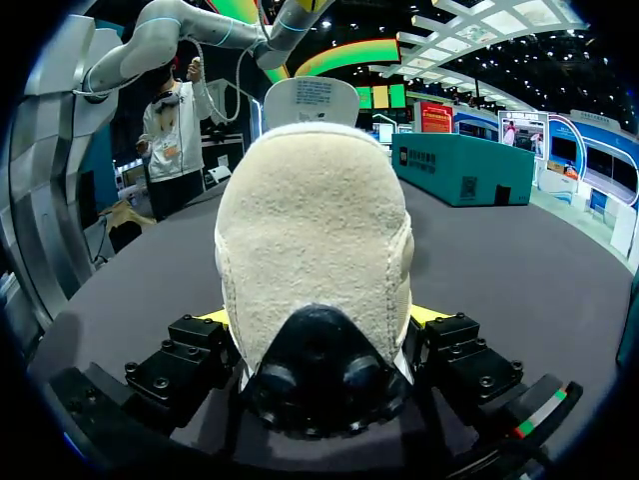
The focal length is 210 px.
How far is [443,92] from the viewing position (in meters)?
5.14

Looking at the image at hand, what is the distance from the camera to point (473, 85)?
4.49m

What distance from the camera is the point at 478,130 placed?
4730 millimetres

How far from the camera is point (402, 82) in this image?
530.3 centimetres

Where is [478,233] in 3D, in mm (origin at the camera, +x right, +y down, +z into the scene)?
(225, 5, 247)

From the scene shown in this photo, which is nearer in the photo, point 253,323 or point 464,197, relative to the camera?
point 253,323

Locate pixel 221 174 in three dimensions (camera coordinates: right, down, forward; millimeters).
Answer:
(-1086, -587, 2008)

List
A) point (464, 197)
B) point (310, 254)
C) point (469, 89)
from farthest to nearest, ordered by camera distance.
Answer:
point (469, 89)
point (464, 197)
point (310, 254)

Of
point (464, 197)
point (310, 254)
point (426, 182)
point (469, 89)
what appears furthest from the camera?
point (469, 89)

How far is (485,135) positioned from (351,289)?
7.28 meters

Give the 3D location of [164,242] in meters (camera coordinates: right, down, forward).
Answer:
(-0.260, 0.020, 0.274)

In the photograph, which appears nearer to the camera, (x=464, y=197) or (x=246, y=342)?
(x=246, y=342)

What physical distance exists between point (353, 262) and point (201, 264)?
22.5cm

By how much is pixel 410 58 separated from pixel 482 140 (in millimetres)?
6808

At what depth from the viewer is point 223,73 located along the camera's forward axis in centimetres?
361.7

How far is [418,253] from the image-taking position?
0.22 metres

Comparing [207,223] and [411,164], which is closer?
[207,223]

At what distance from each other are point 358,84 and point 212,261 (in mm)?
7270

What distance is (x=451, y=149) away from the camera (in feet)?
1.07

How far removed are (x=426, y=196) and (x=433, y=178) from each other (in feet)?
0.15

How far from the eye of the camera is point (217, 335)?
6.8 centimetres

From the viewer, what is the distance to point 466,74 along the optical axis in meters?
4.20

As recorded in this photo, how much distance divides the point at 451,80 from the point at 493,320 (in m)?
8.02
